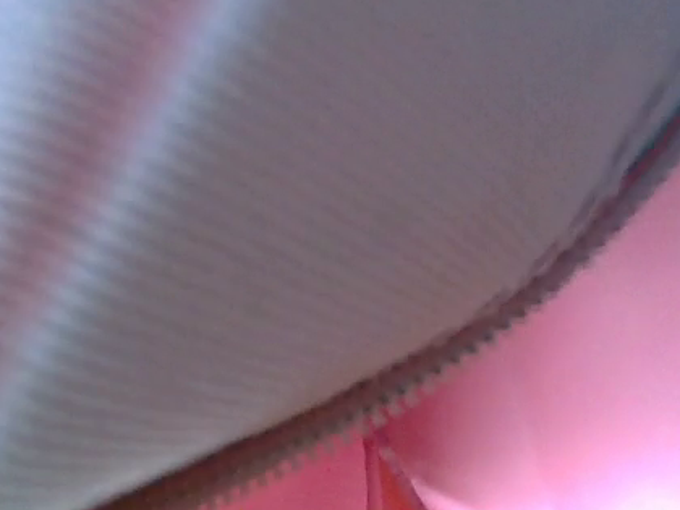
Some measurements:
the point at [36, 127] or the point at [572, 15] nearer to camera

the point at [36, 127]

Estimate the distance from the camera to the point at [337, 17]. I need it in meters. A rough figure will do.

approx. 0.06 m

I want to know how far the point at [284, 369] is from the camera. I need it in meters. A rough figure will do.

approx. 0.07 m

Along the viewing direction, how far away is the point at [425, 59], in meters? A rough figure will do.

approx. 0.07 m

